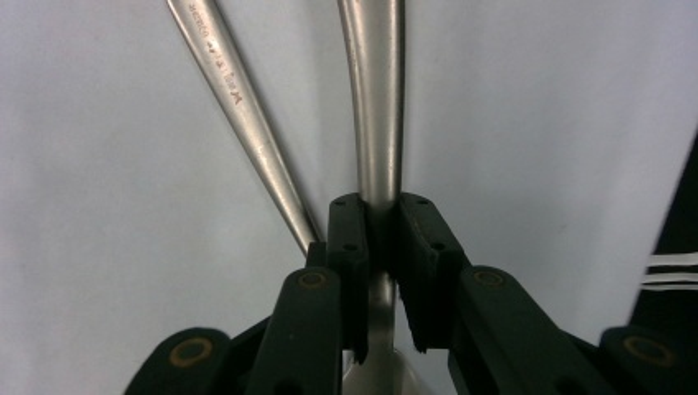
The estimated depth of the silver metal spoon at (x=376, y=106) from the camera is 8.4 centimeters.
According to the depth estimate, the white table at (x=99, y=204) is 11.8 centimeters from the camera.
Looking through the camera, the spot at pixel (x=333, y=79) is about 11.1 centimeters away.
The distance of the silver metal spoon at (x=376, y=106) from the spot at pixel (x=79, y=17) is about 9.4 centimeters.
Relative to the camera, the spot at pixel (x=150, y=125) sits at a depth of 11.3 centimeters.
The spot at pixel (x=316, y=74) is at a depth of 11.0 centimeters.
